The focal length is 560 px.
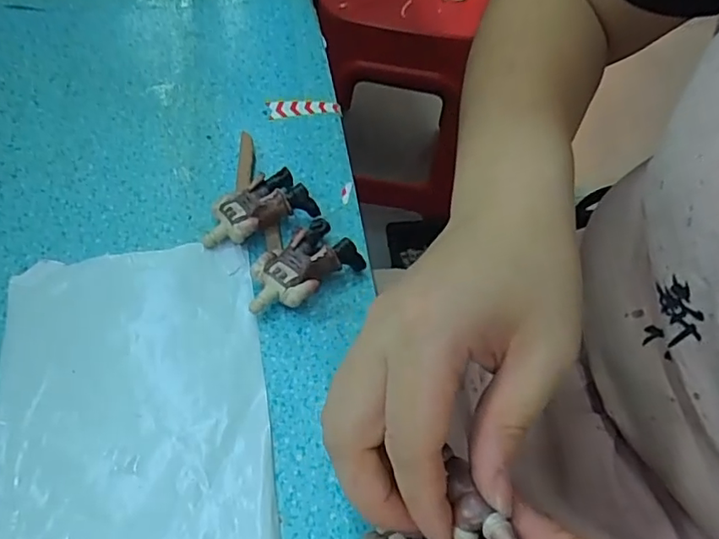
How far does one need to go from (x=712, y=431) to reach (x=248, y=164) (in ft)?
0.833

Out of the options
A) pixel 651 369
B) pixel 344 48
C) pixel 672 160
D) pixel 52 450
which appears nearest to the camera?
pixel 52 450

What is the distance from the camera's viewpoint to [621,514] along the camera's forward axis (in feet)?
0.956

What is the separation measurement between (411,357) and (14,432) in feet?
0.573

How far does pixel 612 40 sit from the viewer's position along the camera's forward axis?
353 mm

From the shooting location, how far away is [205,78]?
0.355m

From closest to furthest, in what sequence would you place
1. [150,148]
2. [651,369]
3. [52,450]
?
[52,450]
[651,369]
[150,148]

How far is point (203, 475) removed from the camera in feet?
0.753

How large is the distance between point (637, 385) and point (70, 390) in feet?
0.875

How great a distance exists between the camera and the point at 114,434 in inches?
9.17

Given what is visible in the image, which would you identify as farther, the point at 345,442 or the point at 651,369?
the point at 651,369

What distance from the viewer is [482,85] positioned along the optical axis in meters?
0.308

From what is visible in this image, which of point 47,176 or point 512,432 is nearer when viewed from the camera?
point 512,432

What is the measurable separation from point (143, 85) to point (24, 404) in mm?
210

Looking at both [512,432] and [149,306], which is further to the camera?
[149,306]

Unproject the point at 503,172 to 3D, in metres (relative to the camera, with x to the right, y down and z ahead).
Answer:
(0.056, -0.039, 0.233)

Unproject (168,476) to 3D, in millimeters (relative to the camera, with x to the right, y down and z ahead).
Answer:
(-81, 87, 228)

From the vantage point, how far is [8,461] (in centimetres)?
22.0

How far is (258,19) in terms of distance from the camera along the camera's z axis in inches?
15.37

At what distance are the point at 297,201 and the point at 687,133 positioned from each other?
174 millimetres

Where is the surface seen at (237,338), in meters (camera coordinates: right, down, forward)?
(-0.060, 0.033, 0.265)

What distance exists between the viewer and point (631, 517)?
0.952 feet

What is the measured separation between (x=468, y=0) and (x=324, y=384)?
866 mm
